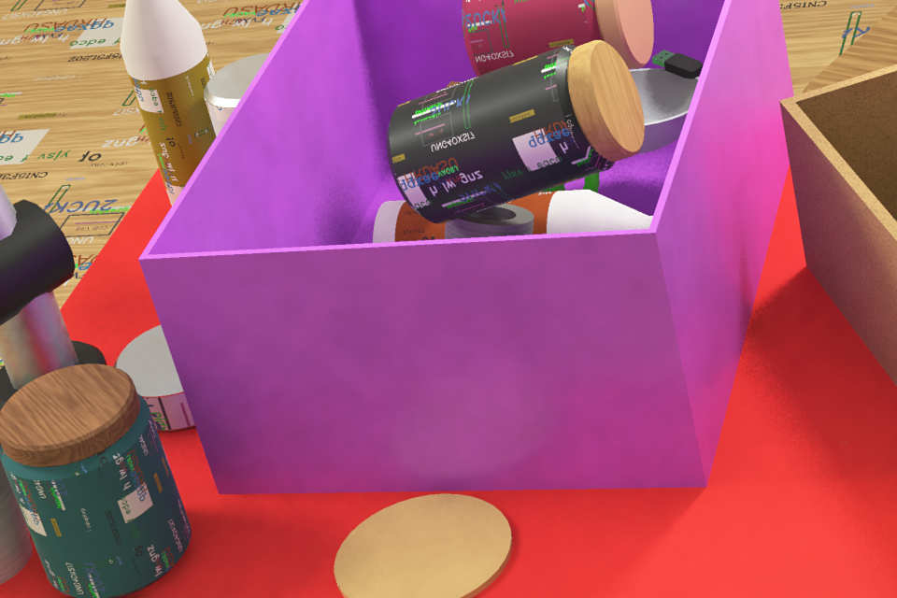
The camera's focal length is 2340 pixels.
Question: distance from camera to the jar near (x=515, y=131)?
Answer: As far as I can tell, the jar near (x=515, y=131) is 1.34 metres from the camera.

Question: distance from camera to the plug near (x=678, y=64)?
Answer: As far as I can tell, the plug near (x=678, y=64) is 1.56 metres from the camera.

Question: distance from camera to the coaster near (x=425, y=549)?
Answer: As far as I can tell, the coaster near (x=425, y=549) is 1.31 metres from the camera.

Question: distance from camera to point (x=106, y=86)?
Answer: As far as I can tell, point (x=106, y=86) is 3.82 metres from the camera.

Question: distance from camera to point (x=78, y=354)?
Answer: As far as I can tell, point (x=78, y=354) is 1.51 metres from the camera.

